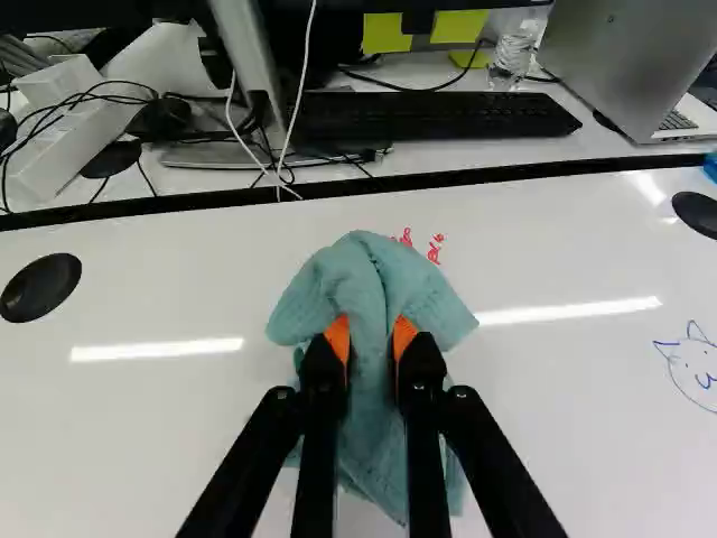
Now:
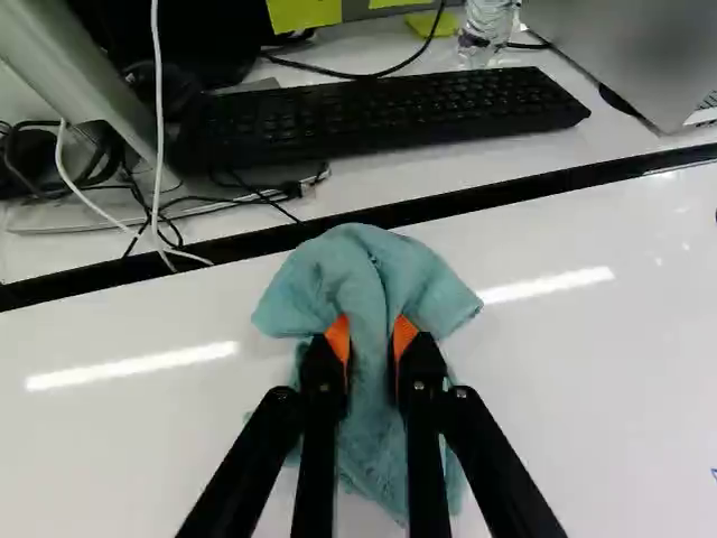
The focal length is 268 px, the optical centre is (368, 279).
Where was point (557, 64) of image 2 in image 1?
[562, 93]
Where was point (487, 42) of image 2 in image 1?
[511, 73]
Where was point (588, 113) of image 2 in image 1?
[580, 125]
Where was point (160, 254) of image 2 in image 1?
[276, 188]
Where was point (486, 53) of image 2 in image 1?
[509, 81]
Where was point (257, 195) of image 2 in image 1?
[344, 157]
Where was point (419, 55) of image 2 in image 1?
[458, 79]
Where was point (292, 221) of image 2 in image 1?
[367, 176]
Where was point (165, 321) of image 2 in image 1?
[281, 226]
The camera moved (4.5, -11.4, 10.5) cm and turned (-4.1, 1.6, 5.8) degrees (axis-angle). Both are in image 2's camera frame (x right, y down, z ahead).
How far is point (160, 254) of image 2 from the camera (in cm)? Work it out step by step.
In image 1: (276, 188)
Lens distortion: small
With the camera's turn undone = (276, 188) rotated by (4.1, -1.6, -5.8) degrees = (255, 176)
Parallax in x = 255 − 160 = 95 px
Pixels from centre = 255 − 368 = -113 px
Depth = (focal length × move right − pixels from centre × move ahead) ÷ parallax = (268 × 4.5 − (-113) × 10.5) ÷ 95 = (1206 − (-1186.5)) ÷ 95 = 2392.5 ÷ 95 = 25.2 cm
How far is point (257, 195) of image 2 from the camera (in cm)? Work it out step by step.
In image 1: (344, 157)
Lens distortion: small
With the camera's turn undone = (344, 157) rotated by (4.1, -1.6, -5.8) degrees = (322, 136)
Parallax in x = 322 − 257 = 65 px
Pixels from centre = 322 − 368 = -46 px
Depth = (focal length × move right − pixels from centre × move ahead) ÷ parallax = (268 × 4.5 − (-46) × 10.5) ÷ 65 = (1206 − (-483)) ÷ 65 = 1689 ÷ 65 = 26.0 cm
